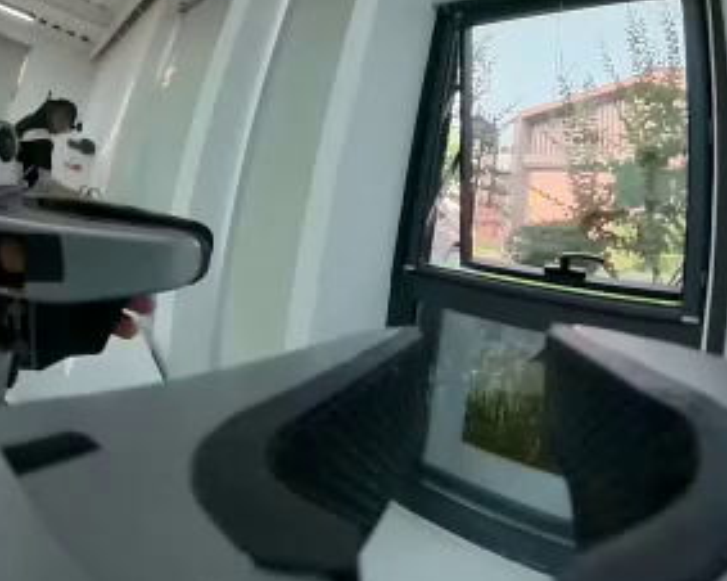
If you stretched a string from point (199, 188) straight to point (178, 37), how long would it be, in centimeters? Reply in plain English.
Point (199, 188) and point (178, 37) are 192 centimeters apart.

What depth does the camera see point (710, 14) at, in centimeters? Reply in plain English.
From where the picture was taken, point (710, 14) is about 41 centimeters away.

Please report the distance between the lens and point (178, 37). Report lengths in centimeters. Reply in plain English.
Measured from the camera, point (178, 37) is 253 centimeters away.

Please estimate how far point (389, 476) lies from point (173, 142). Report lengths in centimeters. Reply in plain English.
The direct distance between point (389, 476) and point (173, 142) works out to 258 centimeters.

